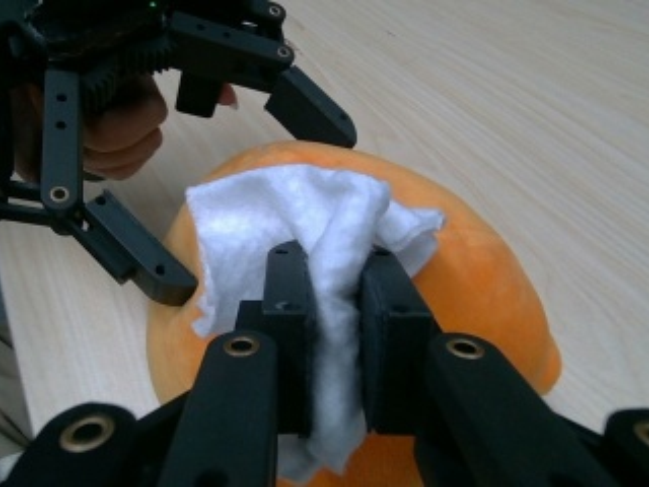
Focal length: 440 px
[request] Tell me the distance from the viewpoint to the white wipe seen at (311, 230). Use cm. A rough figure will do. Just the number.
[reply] 10
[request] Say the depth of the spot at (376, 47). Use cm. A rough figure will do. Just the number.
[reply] 37
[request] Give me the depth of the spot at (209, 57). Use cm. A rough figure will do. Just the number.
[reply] 16
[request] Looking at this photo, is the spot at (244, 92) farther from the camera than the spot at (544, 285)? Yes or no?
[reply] Yes.
